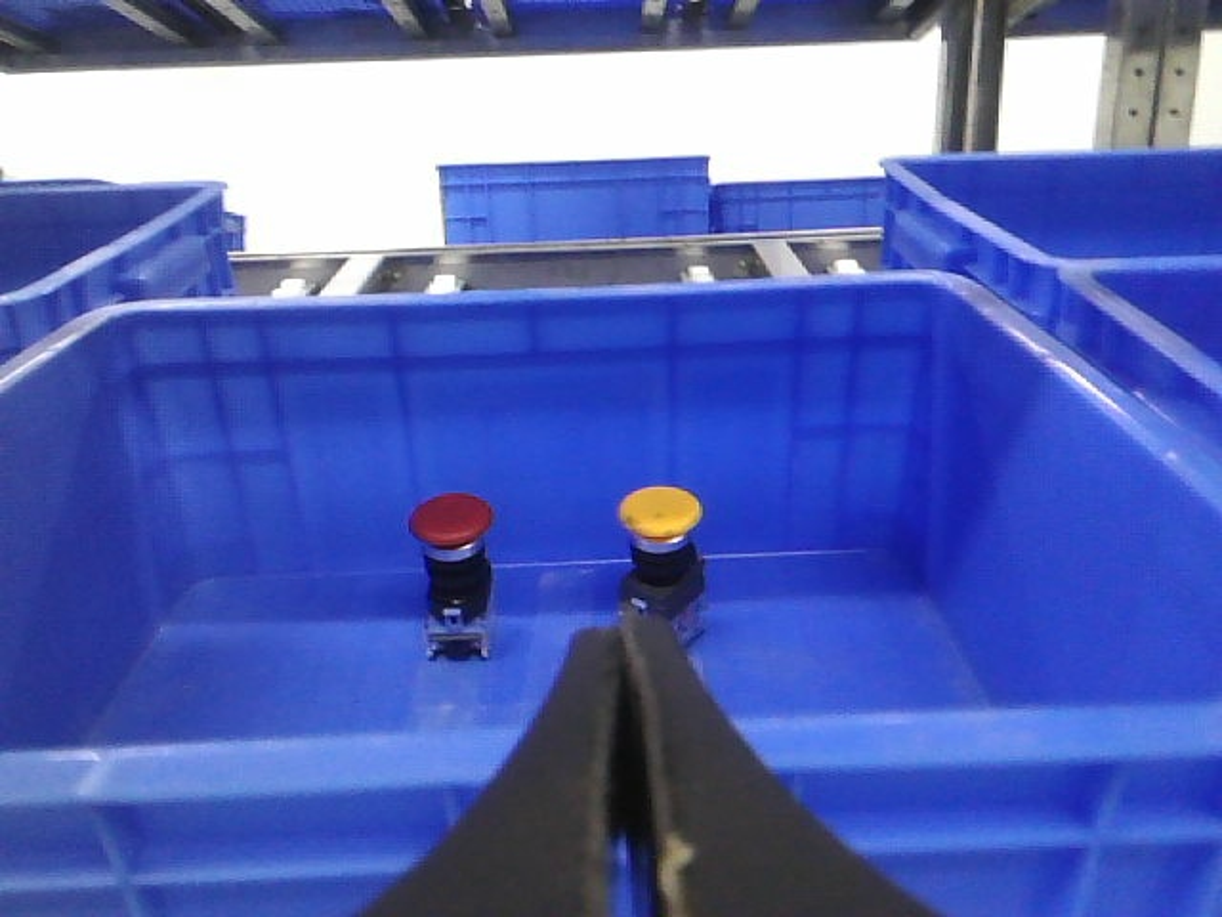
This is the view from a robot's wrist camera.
the red button physical width: 39 millimetres
the blue crate depth: 185 millimetres
the red button depth estimate: 435 millimetres
